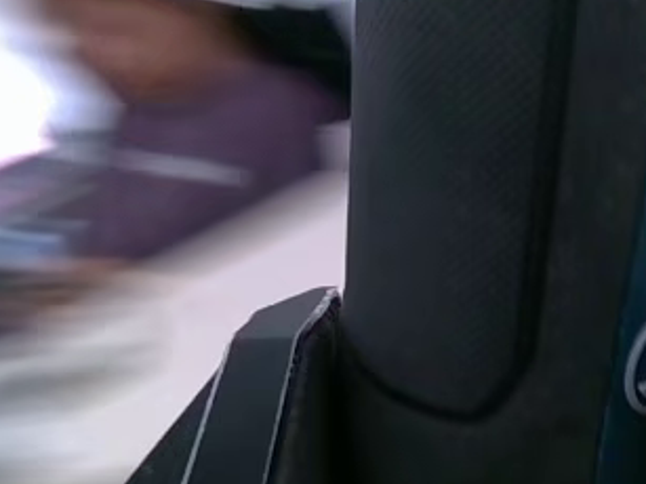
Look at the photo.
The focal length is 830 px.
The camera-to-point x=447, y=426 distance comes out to 7 cm.
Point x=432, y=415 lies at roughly 7 cm from the camera.
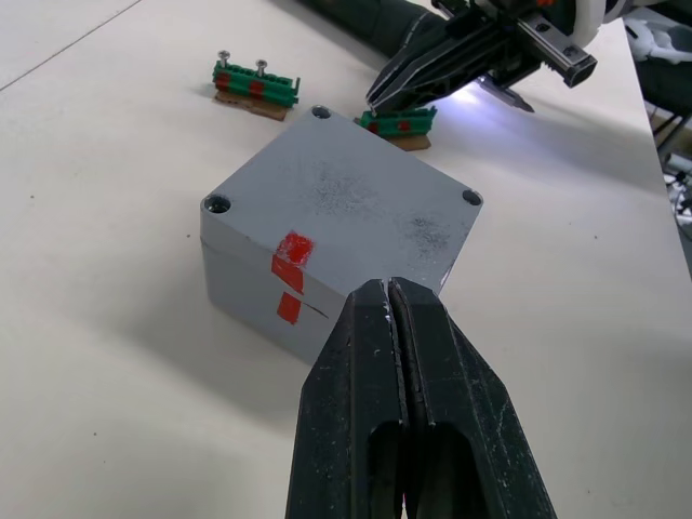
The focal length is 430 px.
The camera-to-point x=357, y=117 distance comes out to 27 cm.
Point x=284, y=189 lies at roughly 14 cm from the camera.
